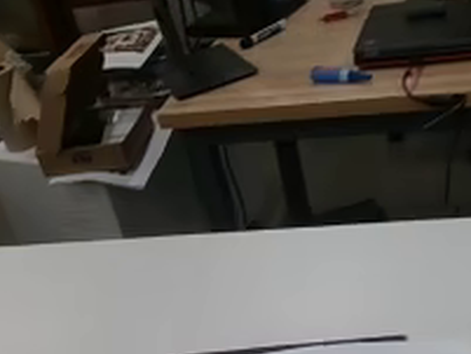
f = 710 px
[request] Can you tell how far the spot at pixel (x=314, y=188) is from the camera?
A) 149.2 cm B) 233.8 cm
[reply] B
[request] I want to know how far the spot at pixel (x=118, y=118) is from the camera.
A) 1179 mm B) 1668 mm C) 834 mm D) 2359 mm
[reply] B
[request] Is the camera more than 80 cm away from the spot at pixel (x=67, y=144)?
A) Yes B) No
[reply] A
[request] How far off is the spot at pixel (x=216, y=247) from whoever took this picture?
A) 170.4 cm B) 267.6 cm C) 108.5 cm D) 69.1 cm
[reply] D
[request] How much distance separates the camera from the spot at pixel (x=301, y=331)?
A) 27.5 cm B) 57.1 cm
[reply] B
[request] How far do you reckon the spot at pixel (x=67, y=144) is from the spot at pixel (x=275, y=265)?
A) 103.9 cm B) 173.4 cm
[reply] A
